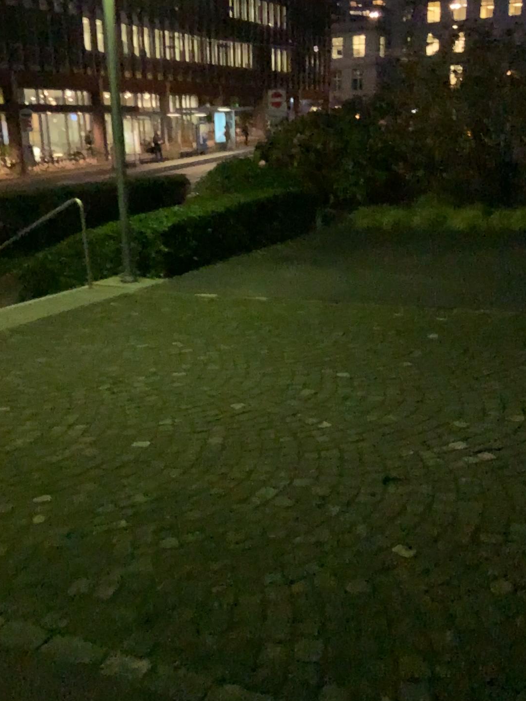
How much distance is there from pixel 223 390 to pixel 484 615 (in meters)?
2.66

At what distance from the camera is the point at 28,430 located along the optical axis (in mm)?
4363

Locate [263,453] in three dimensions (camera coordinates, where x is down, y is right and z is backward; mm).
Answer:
(521, 3, -3944)

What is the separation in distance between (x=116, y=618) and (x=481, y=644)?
1175 millimetres

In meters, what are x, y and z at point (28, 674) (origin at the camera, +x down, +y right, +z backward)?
(0.98, -0.71, -2.31)

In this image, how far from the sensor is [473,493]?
11.2ft

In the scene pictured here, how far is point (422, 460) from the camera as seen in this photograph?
379 cm

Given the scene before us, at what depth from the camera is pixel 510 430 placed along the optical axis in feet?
13.5

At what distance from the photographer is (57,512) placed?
3370 millimetres

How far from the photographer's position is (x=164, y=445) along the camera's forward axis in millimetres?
4075

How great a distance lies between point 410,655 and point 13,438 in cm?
267

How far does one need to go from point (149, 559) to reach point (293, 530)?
591mm

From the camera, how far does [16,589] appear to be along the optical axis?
278 centimetres

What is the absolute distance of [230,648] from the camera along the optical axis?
7.93 ft

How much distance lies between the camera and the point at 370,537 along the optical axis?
3.07m

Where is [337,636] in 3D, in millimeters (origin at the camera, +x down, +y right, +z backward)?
(910, 236, -2461)
